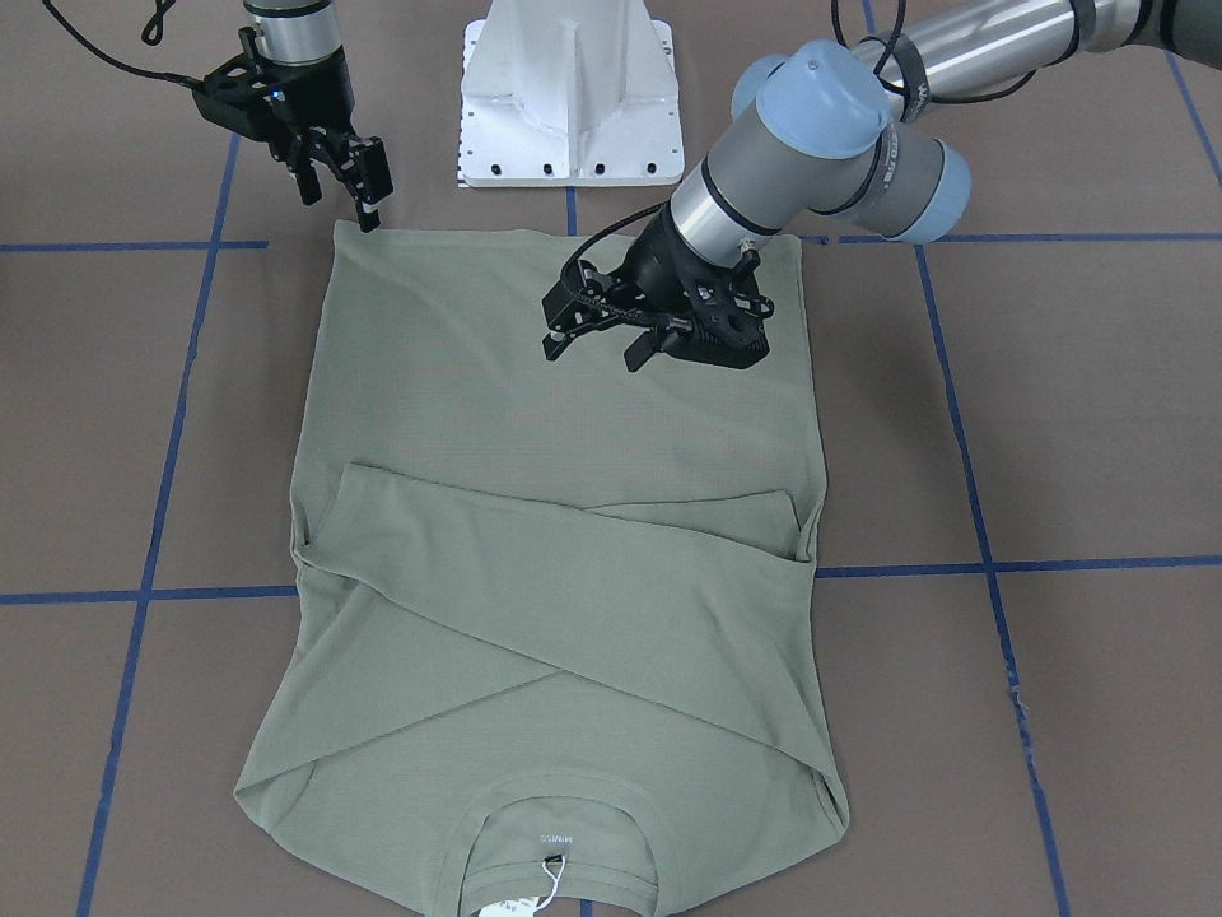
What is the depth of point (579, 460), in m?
0.884
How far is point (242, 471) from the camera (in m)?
0.867
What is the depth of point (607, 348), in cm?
93.7
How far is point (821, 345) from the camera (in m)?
0.960
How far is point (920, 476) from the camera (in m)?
0.890
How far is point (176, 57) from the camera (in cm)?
108.9
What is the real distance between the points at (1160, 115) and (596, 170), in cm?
73.4
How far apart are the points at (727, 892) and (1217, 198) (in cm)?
99.0
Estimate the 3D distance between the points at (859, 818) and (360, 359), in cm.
65.5
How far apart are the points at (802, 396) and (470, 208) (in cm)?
44.0
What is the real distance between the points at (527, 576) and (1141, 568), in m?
0.599
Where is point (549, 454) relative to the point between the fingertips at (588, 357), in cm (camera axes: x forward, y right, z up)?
10.3, -4.5, -8.5
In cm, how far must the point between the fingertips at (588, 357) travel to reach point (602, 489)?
15.3
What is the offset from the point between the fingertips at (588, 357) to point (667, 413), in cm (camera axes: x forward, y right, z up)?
12.8, 7.4, -4.2
